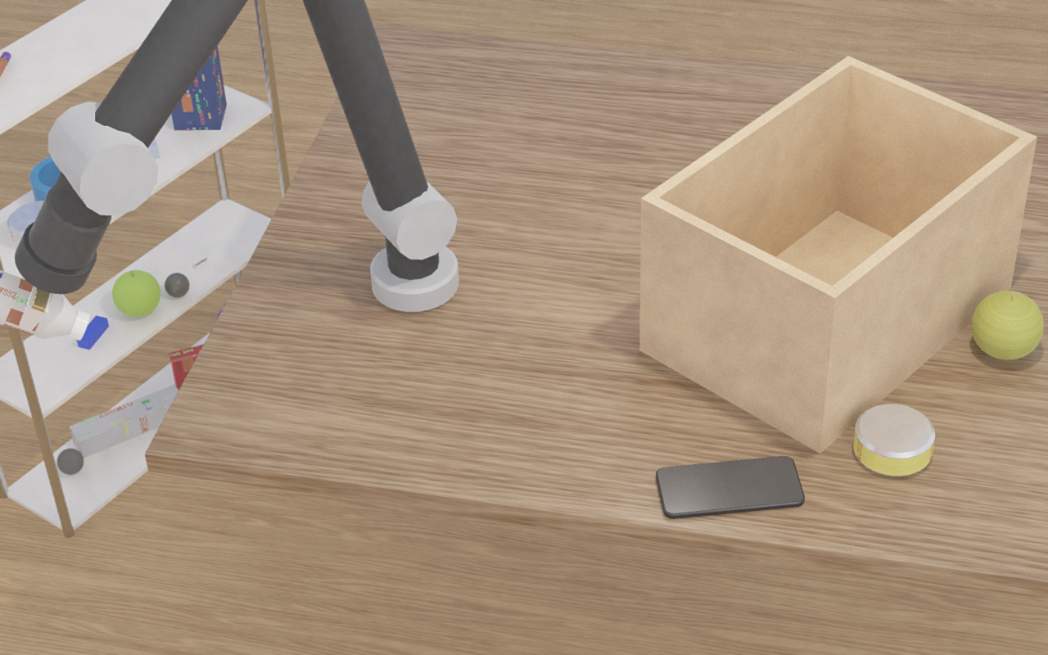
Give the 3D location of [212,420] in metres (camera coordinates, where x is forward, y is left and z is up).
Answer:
(2.138, 0.352, -0.105)

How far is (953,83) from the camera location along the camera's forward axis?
8.570 ft

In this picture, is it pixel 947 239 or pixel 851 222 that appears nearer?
pixel 947 239

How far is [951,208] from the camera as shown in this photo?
2.041m

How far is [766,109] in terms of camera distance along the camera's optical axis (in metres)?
2.579

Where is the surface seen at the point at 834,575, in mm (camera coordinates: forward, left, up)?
(2841, -467, -373)

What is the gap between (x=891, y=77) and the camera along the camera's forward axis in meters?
2.231

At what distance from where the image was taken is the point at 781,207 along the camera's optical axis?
7.487ft

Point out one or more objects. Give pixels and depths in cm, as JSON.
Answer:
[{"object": "bottle", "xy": [51, 322], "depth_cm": 200.5}, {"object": "phone", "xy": [729, 487], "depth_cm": 201.9}]

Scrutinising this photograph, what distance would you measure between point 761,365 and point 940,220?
247mm

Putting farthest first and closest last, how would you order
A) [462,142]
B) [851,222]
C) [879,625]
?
1. [879,625]
2. [462,142]
3. [851,222]

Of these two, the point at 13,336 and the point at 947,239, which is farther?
the point at 13,336

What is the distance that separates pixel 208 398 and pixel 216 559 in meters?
0.797

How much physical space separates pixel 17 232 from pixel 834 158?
3.816ft

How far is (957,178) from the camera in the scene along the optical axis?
2226 mm

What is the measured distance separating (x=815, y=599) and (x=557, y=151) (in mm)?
800

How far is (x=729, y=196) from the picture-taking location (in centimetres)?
217.9

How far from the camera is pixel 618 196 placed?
243.7cm
